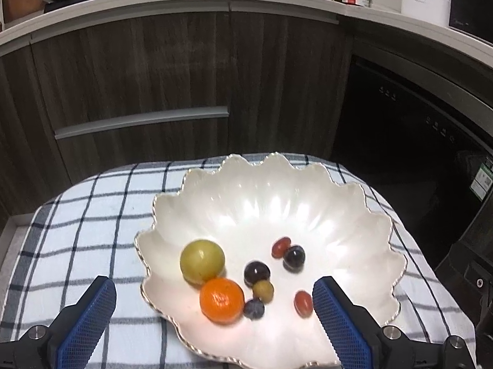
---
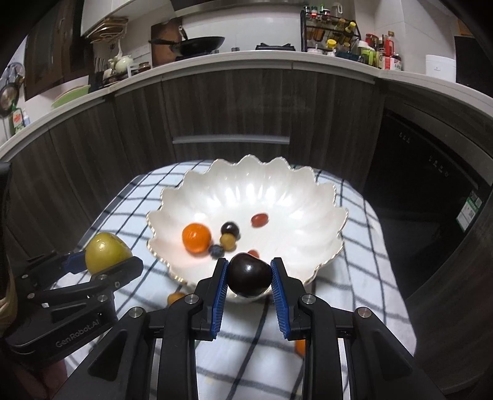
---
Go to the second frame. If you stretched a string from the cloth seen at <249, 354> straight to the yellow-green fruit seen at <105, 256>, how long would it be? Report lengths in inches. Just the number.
6.8
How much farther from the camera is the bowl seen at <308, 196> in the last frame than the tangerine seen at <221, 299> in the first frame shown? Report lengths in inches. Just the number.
3.2
